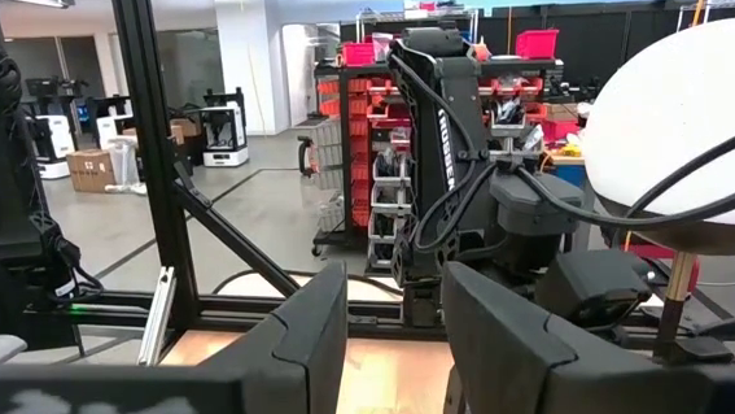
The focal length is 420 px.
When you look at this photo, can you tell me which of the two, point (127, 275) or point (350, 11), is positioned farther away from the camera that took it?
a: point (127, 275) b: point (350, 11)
b
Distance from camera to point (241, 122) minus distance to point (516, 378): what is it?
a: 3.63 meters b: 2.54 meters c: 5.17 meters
c
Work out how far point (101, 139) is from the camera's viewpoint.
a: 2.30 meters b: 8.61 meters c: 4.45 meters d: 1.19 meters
c
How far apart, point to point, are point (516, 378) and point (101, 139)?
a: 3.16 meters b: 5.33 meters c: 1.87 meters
b
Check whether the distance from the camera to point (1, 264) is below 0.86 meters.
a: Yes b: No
a
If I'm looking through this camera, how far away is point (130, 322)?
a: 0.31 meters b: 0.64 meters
b
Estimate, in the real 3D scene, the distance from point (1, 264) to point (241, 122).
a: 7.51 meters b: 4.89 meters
b
